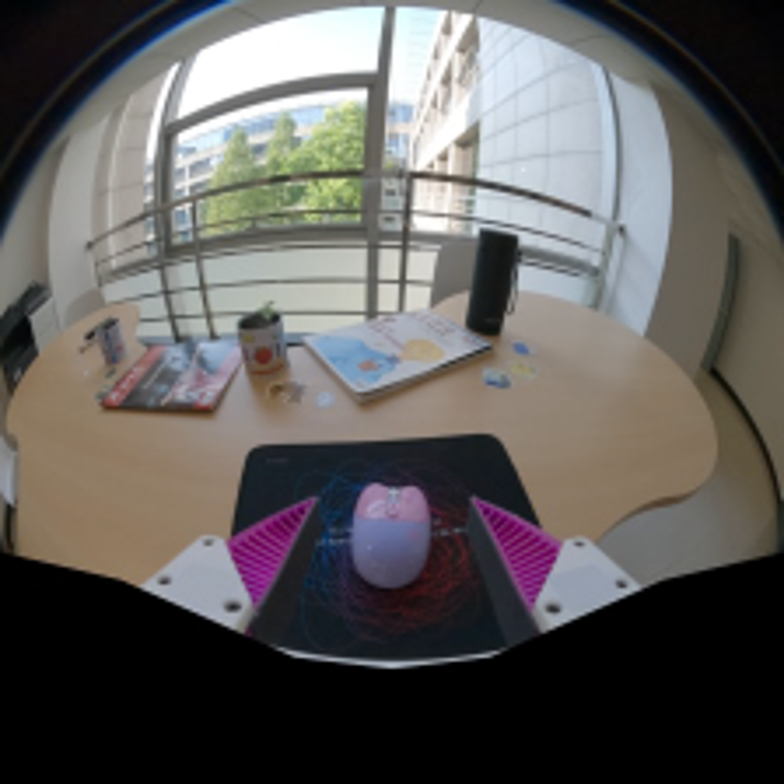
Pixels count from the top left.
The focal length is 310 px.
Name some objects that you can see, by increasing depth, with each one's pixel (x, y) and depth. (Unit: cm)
black mouse pad: [449, 614]; 19.4 cm
pink purple computer mouse: [390, 533]; 21.8 cm
potted plant: [260, 334]; 40.1 cm
small sticker: [323, 400]; 40.9 cm
red magazine: [187, 376]; 42.7 cm
small sticker: [491, 376]; 47.9 cm
white book: [383, 355]; 49.0 cm
small sticker: [519, 369]; 50.3 cm
black cylindrical speaker: [495, 250]; 50.7 cm

